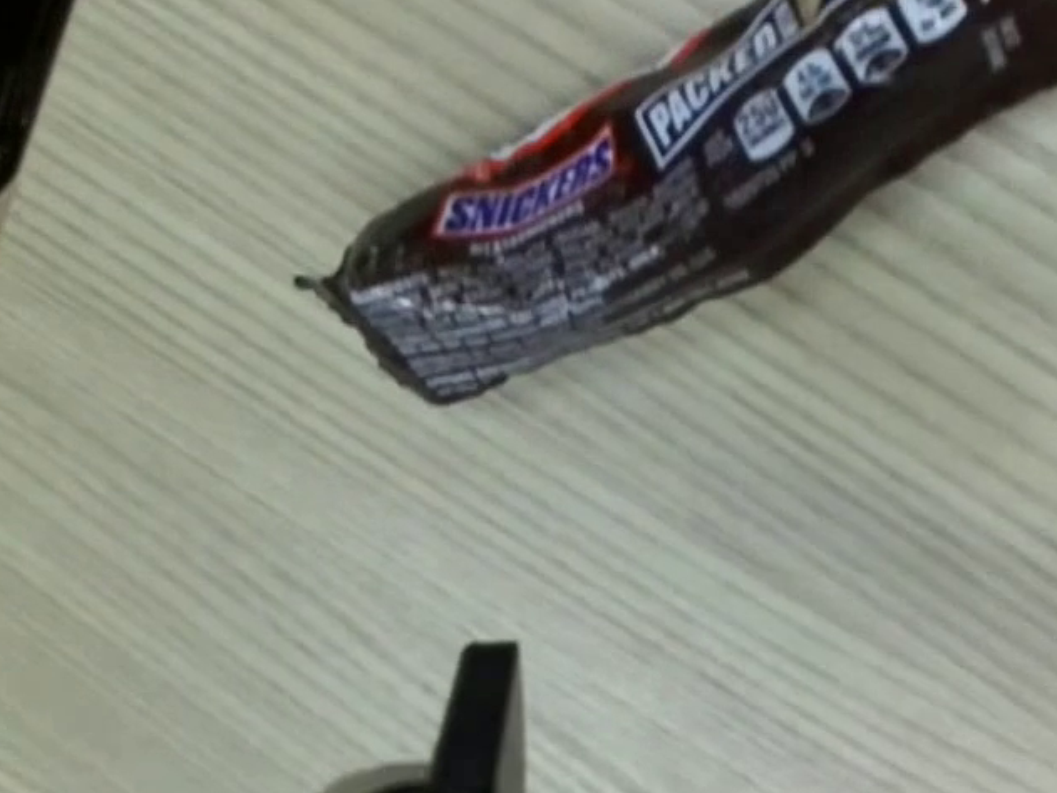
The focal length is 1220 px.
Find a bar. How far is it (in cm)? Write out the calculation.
Position in the image: (712, 156)
Endpoints: (673, 53), (795, 261)
Apparent span = √((795 - 673)² + (261 - 53)²) = 241 px
True span ≈ 3.6 cm
Depth = focal length · true span / apparent span = 1220 · 3.6 / 241 = 18.2 cm
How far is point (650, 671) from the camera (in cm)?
23.1
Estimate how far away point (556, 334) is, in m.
0.187
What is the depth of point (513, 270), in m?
0.184
